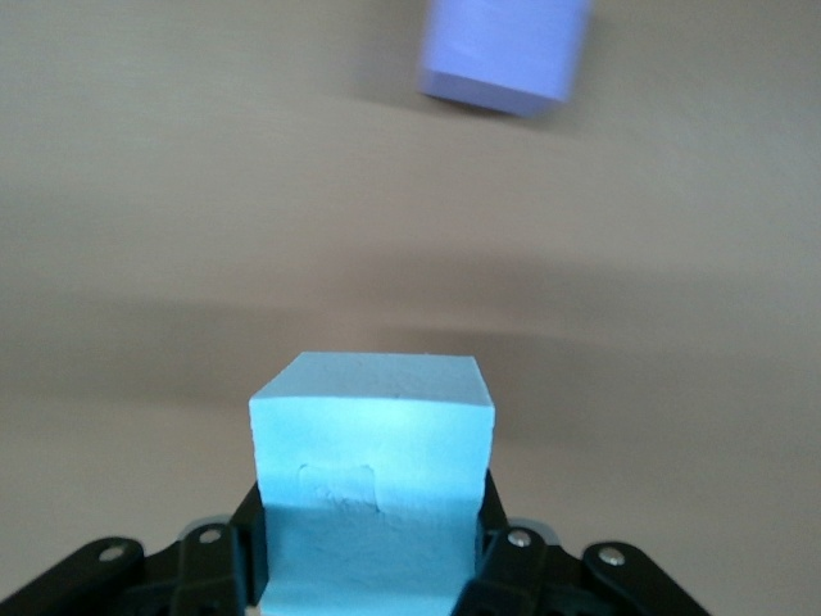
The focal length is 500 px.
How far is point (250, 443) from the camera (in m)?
0.313
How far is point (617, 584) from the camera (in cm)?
9.7
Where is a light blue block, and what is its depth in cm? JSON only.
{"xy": [372, 442], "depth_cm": 12.5}
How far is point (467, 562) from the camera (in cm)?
12.9
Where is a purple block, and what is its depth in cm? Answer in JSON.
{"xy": [494, 54], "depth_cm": 21.0}
